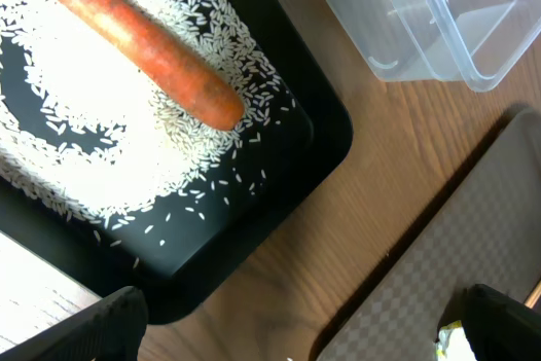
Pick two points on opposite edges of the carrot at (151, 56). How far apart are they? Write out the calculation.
Real size ≈ 2.6 cm
Edge pixels: (141, 69), (171, 35)
Size in pixels = √((171 − 141)² + (69 − 35)²) = 45 px
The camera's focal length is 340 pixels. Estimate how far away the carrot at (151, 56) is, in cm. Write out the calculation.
Distance = focal length × real size / size in pixels = 340 × 2.6 / 45 = 19.6 cm
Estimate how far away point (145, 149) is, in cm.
21.2
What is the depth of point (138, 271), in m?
0.223
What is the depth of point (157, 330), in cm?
23.9
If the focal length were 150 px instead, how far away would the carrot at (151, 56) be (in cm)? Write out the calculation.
Distance = focal length × real size / size in pixels = 150 × 2.6 / 45 = 8.7 cm
